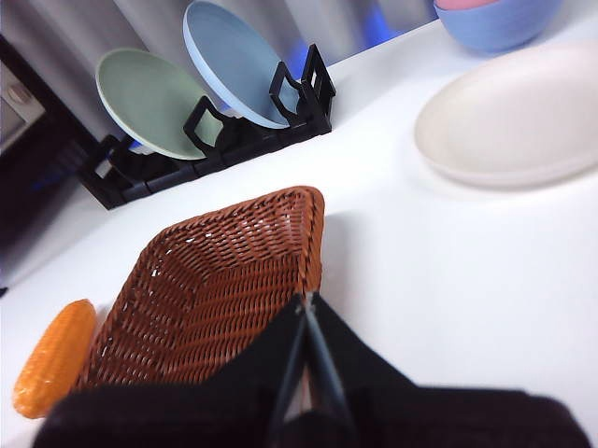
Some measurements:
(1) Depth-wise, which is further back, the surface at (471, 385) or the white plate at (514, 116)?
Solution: That's the white plate at (514, 116).
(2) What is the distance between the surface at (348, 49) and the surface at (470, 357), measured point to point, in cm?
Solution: Close to 60.3 cm.
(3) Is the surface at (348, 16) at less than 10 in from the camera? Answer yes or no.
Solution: No
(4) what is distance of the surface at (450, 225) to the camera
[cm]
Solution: Approximately 35.7 cm.
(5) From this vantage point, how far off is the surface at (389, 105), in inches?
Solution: About 21.6 in.
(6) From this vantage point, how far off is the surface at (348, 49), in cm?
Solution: Roughly 73.3 cm.
